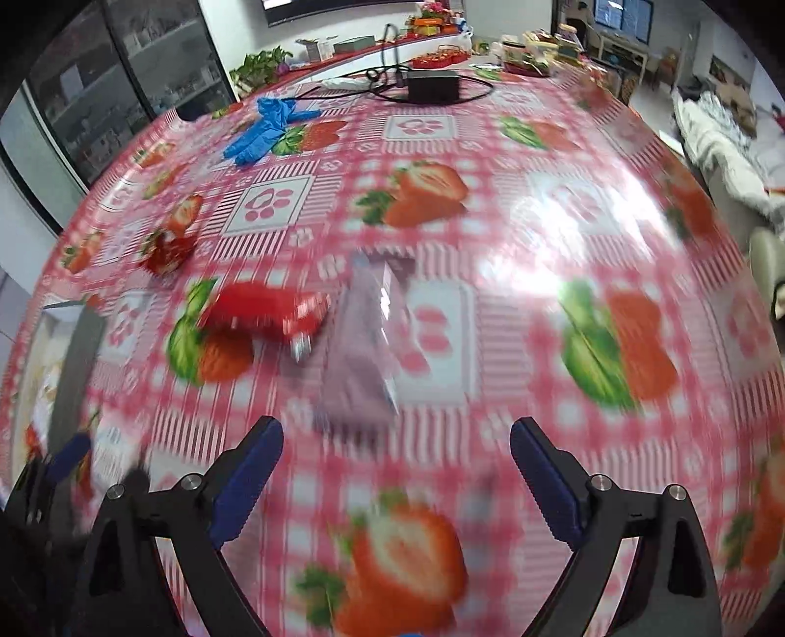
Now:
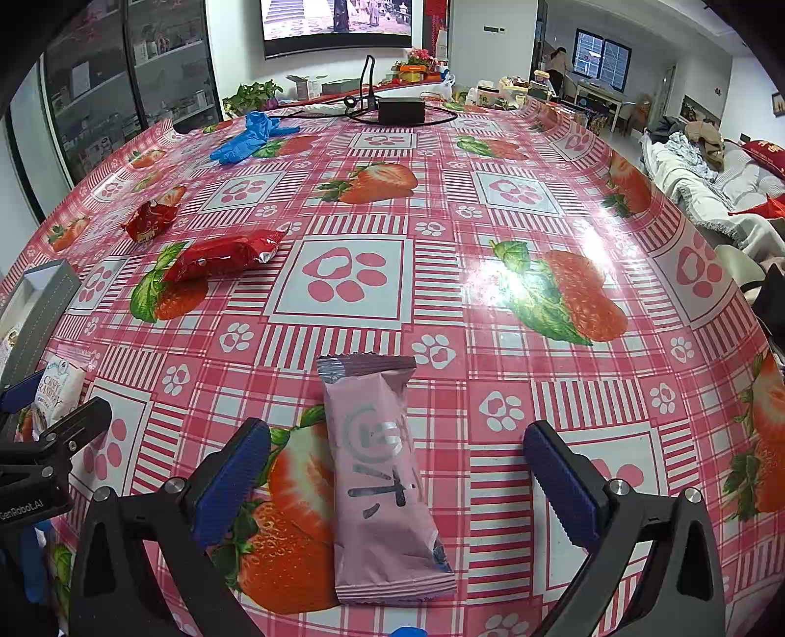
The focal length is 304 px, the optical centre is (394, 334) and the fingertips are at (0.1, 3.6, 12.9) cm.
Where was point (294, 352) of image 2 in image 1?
[363, 438]
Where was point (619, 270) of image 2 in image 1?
[675, 314]
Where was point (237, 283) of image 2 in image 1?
[286, 344]
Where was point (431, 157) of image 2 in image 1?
[477, 151]
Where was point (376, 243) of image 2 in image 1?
[433, 291]
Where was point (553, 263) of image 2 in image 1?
[615, 309]
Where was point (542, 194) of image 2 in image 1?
[601, 206]
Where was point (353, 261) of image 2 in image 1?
[412, 319]
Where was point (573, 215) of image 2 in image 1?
[634, 238]
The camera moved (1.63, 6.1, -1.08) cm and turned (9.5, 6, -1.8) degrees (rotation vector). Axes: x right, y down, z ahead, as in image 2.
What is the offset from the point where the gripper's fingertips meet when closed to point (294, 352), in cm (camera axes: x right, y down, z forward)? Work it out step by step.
Same point in image 1: (363, 438)
Lens distortion: small
Corrected for the turn = (363, 438) rotated by (-9.5, -6, 1.8) degrees = (322, 499)
Parallax in y = 499 - 352 = 147 px
Pixels from centre = 499 - 334 = 165 px
Depth = (focal length * move down - pixels from centre * move ahead) / parallax = (304 * 6.1 - 165 * (-1.08)) / 147 = (1854.4 - (-178.2)) / 147 = 2032.6 / 147 = 13.8 cm
Right of the camera: about -4.8 cm
Down from the camera: about 0.9 cm
From the fingertips = (right, down, depth) - fingertips = (-4.8, 0.9, 13.8) - (0.1, 3.6, 12.9) = (-4.9, -2.7, 0.9) cm
If I closed now, would that point be between the fingertips? no
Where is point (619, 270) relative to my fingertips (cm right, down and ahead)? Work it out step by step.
Same point in image 1: (675, 314)
Lens distortion: too large to triangulate
Estimated depth: about 16.9 cm
Right of the camera: about 16.0 cm
Down from the camera: about -4.5 cm
From the fingertips = (right, down, depth) - fingertips = (16.0, -4.5, 16.9) - (0.1, 3.6, 12.9) = (15.9, -8.1, 4.0) cm
If I closed now, would that point be between the fingertips? no
